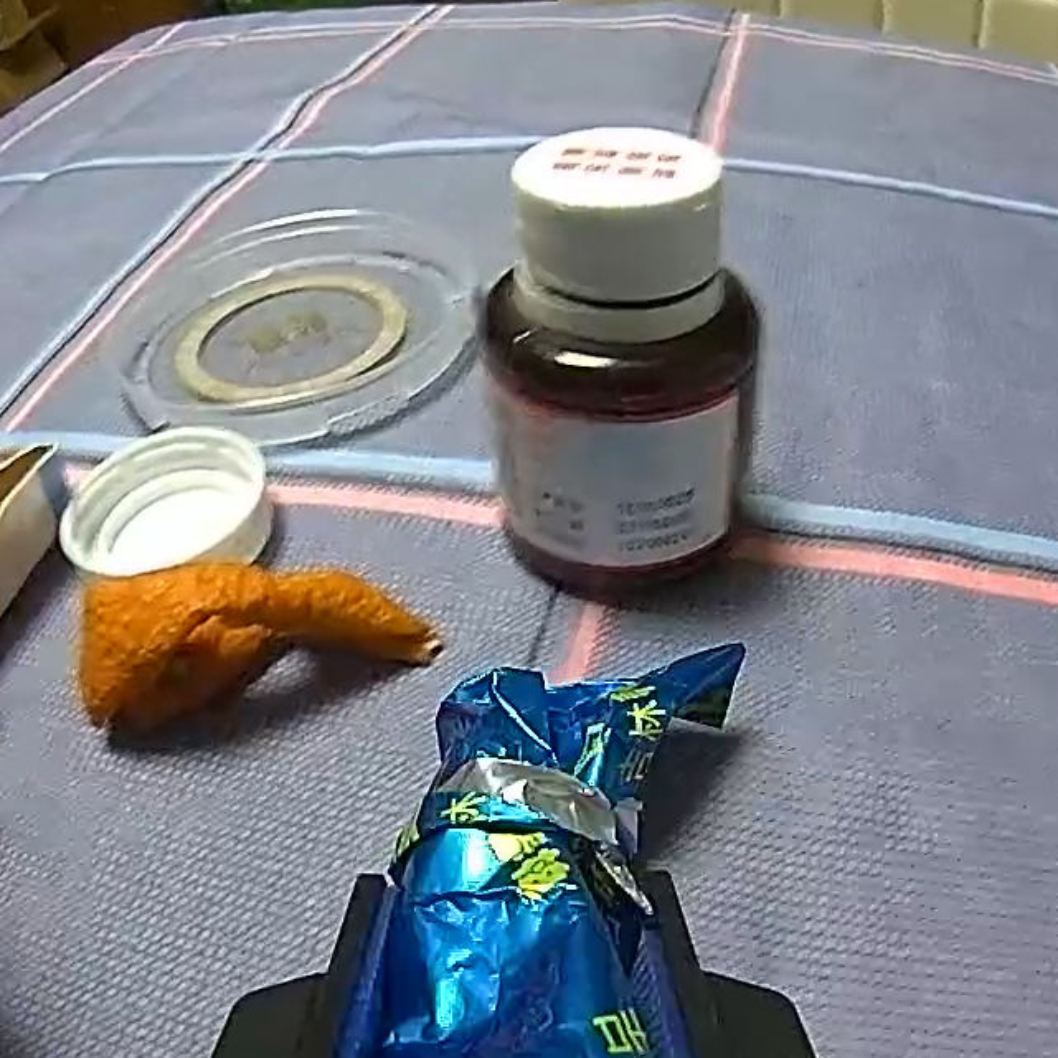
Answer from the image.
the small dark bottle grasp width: 1.6in
